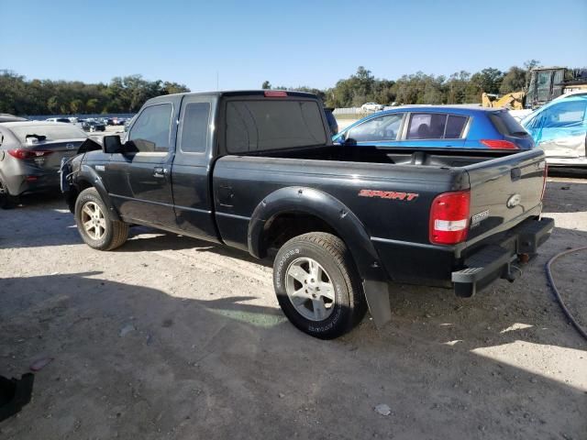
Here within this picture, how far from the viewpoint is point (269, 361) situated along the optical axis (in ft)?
10.2

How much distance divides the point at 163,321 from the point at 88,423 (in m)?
1.22

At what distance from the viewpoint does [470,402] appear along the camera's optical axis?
8.61ft

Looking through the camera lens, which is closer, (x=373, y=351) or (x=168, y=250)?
(x=373, y=351)

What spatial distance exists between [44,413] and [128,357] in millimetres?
660

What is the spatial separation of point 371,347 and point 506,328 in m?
1.12

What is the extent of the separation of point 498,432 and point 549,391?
0.57 metres

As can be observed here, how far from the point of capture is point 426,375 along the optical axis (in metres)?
2.91

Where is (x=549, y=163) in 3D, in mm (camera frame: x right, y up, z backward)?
(5611, 1235, -9555)

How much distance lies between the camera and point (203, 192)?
3.99 metres

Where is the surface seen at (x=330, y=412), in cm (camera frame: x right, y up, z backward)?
(22, -114, -258)

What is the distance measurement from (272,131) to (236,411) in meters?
2.70

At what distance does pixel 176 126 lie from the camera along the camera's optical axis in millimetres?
4340

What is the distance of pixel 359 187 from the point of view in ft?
9.48

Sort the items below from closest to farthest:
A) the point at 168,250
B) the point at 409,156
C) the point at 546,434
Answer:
the point at 546,434, the point at 409,156, the point at 168,250

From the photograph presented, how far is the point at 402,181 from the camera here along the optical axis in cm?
270

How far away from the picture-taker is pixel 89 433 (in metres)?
2.48

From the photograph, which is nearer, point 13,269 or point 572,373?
point 572,373

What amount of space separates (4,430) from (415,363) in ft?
8.48

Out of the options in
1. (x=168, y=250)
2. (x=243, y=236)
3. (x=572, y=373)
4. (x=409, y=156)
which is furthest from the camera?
(x=168, y=250)

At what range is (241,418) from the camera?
256 centimetres

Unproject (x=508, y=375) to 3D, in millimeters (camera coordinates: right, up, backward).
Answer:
(1415, -1023, -2873)

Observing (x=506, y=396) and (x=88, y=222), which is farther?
(x=88, y=222)
